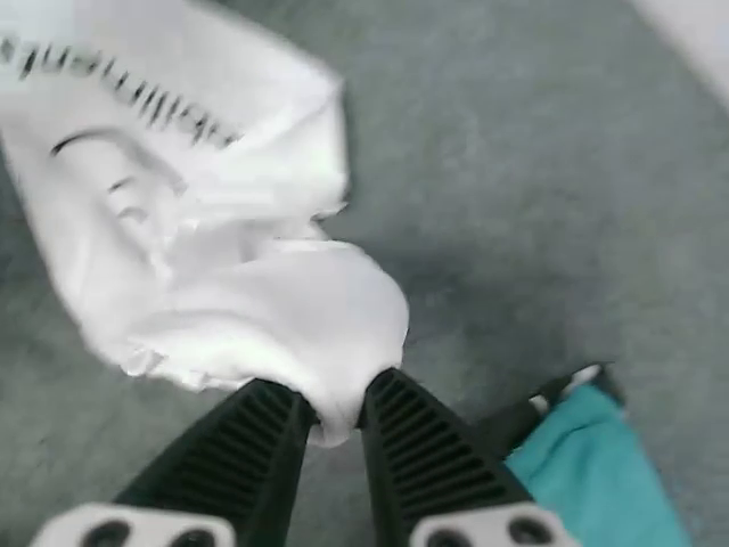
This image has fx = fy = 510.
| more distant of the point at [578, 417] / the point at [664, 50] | The point at [664, 50]. |
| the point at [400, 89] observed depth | 31.3 centimetres. |
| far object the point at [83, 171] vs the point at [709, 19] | The point at [709, 19]. |
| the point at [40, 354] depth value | 26.3 centimetres. |
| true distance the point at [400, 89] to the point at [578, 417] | 22.5 centimetres. |
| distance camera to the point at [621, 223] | 35.5 centimetres. |
